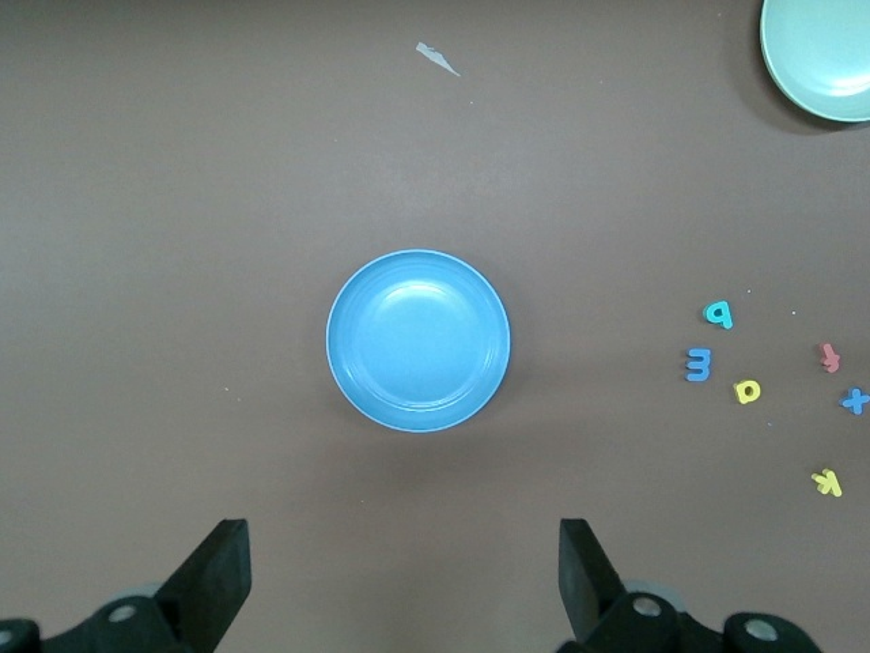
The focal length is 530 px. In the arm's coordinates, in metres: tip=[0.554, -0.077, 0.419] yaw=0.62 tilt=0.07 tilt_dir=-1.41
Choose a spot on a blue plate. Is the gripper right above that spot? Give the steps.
Blue plate: at (418, 332)
Going straight down, the gripper lands at: (441, 331)
Offset right in the image: about -0.026 m
Offset up in the image: about -0.001 m
Image right, in the arm's axes = (cos(yaw), sin(yaw)) = (cos(0.62), sin(0.62)) = (0.814, 0.581)
Image up, in the arm's axes = (-sin(yaw), cos(yaw)) = (-0.581, 0.814)
Move = offset right * image right + offset up * image up = -0.026 * (0.814, 0.581) + (-0.001) * (-0.581, 0.814) = (-0.021, -0.016) m
Target = tip + move = (0.554, -0.077) + (-0.021, -0.016) = (0.533, -0.093) m
Length of the move = sqrt((-0.021)^2 + (-0.016)^2) = 0.026 m
Lined up (within 0.02 m)? 0.026 >= 0.02, so no
